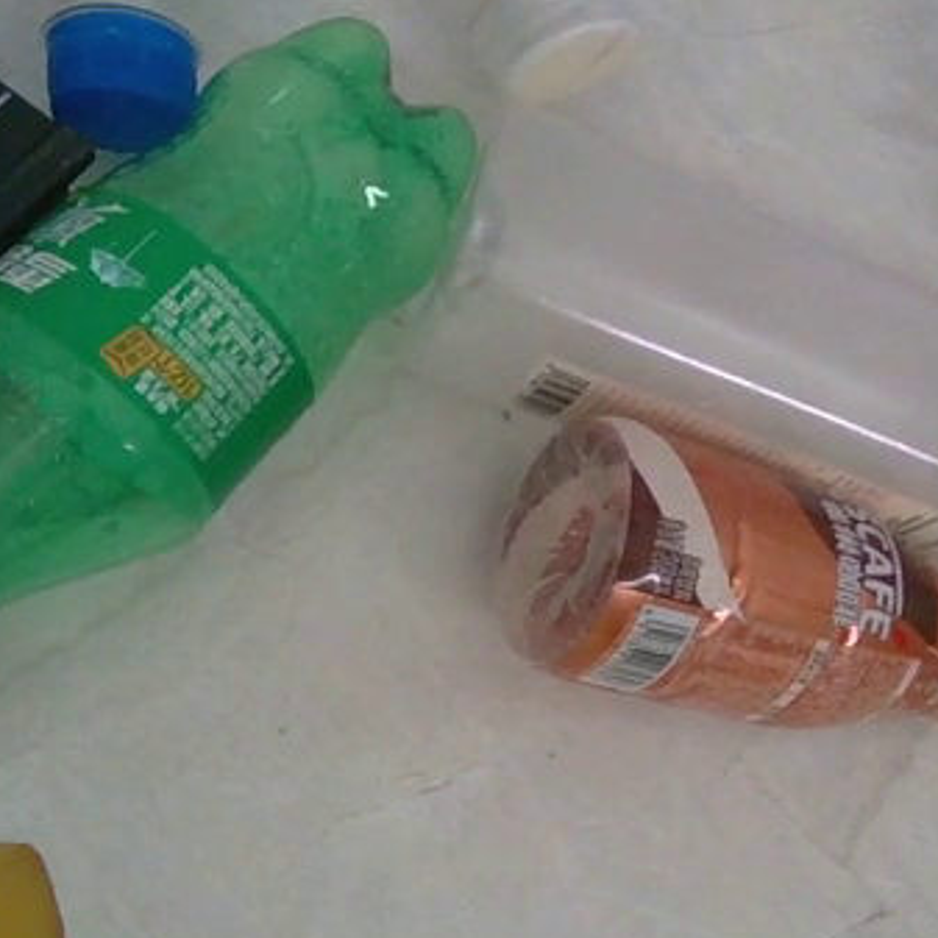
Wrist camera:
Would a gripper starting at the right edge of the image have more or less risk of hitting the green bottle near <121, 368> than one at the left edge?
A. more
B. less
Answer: B. less
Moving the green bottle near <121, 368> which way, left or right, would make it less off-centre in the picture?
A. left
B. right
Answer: B. right
